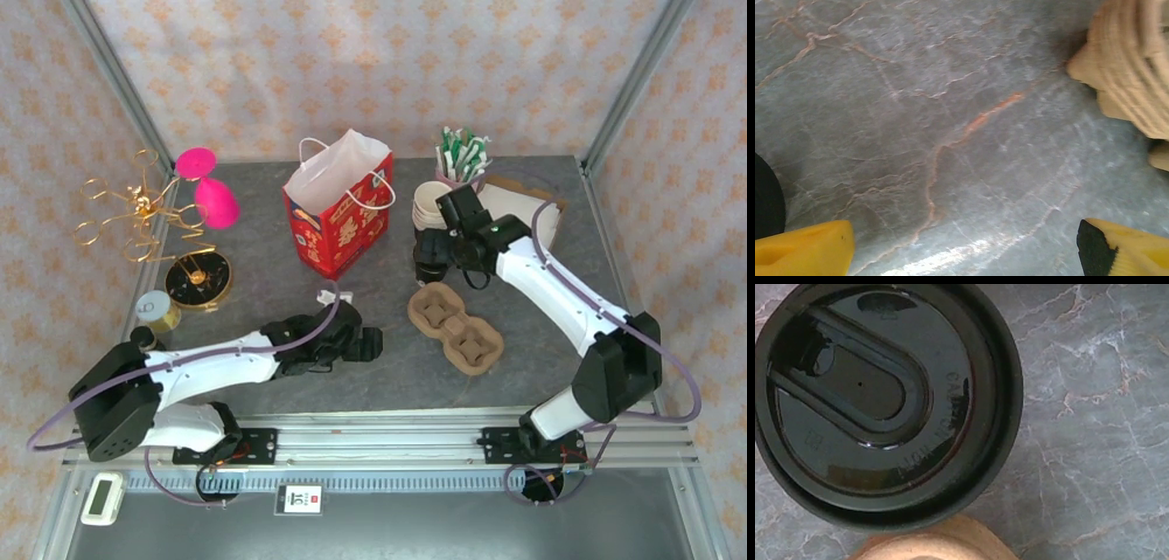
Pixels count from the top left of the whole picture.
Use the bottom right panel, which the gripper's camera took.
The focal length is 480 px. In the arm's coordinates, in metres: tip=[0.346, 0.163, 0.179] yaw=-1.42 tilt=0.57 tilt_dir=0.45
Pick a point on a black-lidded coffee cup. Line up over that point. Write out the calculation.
Black-lidded coffee cup: at (886, 396)
Spot straight below the gripper: (960, 509)
Gap right in the picture: about -0.020 m
Gap up in the picture: about 0.033 m
Picture right, in the arm's axes = (cos(yaw), sin(yaw)) = (cos(-1.42), sin(-1.42)) = (0.150, -0.989)
Picture up, in the arm's axes = (-sin(yaw), cos(yaw)) = (0.989, 0.150)
Move = gap right * picture right + gap up * picture up = -0.020 * (0.150, -0.989) + 0.033 * (0.989, 0.150) = (0.030, 0.025) m
Goal = tip + move = (0.346, 0.163) + (0.030, 0.025) = (0.376, 0.188) m
Distance to move = sqrt(0.030^2 + 0.025^2) = 0.039 m
Already lined up (within 0.02 m)? 0.039 >= 0.02, so no
